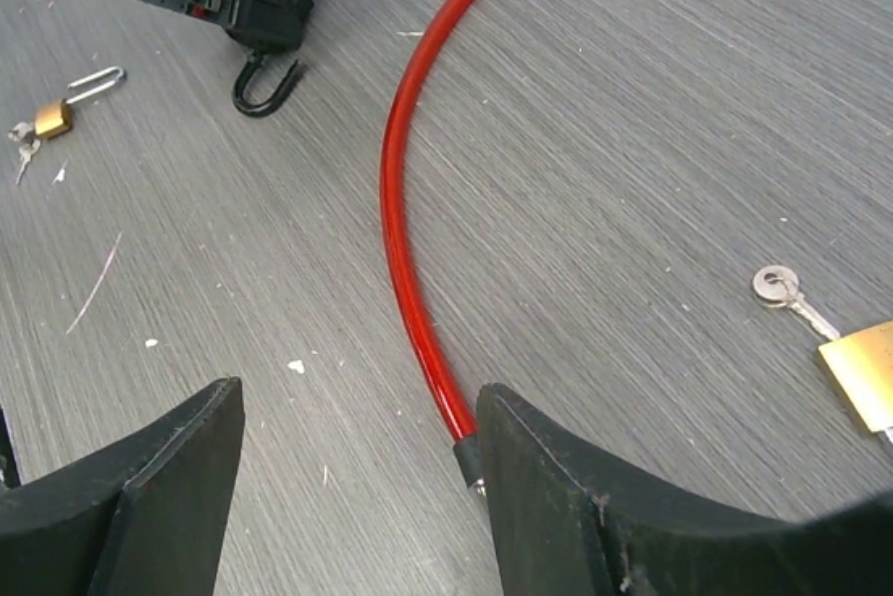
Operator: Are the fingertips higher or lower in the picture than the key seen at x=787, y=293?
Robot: lower
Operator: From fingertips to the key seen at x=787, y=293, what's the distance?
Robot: about 24.2 cm
